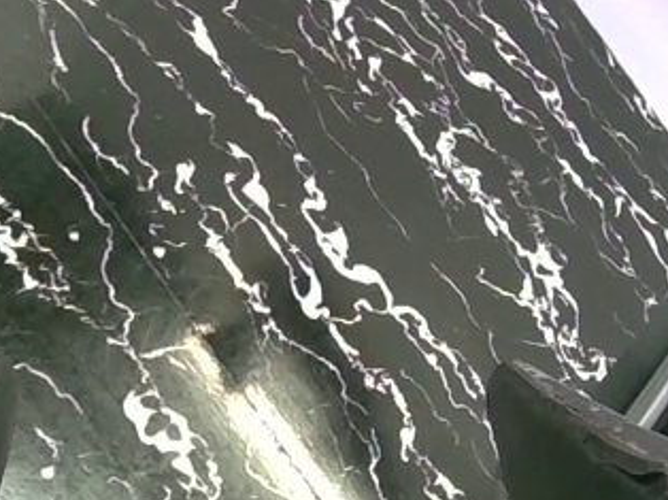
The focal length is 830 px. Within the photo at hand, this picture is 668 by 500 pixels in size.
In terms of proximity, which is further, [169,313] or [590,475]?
[169,313]

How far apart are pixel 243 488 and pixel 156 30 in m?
0.284

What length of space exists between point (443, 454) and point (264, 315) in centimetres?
14.5

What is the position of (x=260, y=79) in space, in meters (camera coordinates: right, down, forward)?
(-0.049, -0.112, 0.550)

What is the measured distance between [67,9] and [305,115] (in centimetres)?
16.6

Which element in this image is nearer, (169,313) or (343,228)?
(169,313)

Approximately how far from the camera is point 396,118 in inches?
23.84

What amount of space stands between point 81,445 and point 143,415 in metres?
0.036

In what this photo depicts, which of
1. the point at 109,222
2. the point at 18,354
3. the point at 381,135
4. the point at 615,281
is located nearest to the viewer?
the point at 18,354

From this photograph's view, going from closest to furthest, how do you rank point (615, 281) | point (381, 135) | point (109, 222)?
point (109, 222)
point (381, 135)
point (615, 281)

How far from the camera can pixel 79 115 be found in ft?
1.532

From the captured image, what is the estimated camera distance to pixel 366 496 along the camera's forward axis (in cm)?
48.2

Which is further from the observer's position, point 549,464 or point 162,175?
point 162,175

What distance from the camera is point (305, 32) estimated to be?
1.926 feet

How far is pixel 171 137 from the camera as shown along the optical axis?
1.626 feet

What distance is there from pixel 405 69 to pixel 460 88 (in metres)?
0.053

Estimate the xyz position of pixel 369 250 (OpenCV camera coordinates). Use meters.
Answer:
(0.022, 0.000, 0.548)

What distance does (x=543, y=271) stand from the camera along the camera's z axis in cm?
63.1

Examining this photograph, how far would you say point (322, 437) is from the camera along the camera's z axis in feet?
1.574

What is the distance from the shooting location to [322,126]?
1.853 ft

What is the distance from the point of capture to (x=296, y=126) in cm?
55.2

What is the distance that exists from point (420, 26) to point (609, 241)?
0.750 ft

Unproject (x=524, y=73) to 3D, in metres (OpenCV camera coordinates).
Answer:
(0.156, -0.146, 0.706)
